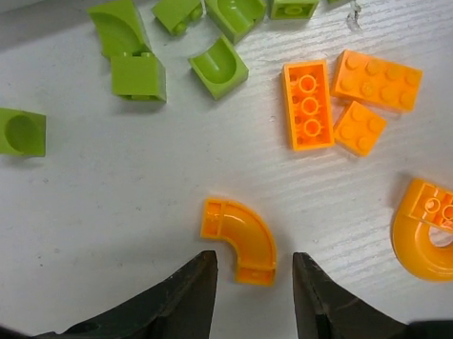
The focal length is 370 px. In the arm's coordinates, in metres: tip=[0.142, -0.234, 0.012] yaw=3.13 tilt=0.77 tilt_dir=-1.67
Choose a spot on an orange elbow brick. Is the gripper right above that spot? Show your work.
Orange elbow brick: at (238, 234)
Going straight down, the gripper lands at: (258, 257)
Gap right in the picture ≈ -0.008 m
Gap up in the picture ≈ 0.010 m
Picture right, in the arm's axes = (cos(yaw), sin(yaw)) = (cos(3.13), sin(3.13)) = (-1.000, 0.012)
Picture up, in the arm's axes = (-sin(yaw), cos(yaw)) = (-0.012, -1.000)
Move = gap right × picture right + gap up × picture up = -0.008 × (-1.000, 0.012) + 0.010 × (-0.012, -1.000) = (0.008, -0.010) m
New position = tip + move = (0.142, -0.234) + (0.008, -0.010) = (0.150, -0.244) m
Distance to move = √(0.008² + (-0.010)²) = 0.013 m
Lined up (within 0.02 m)? 0.013 < 0.02, so yes
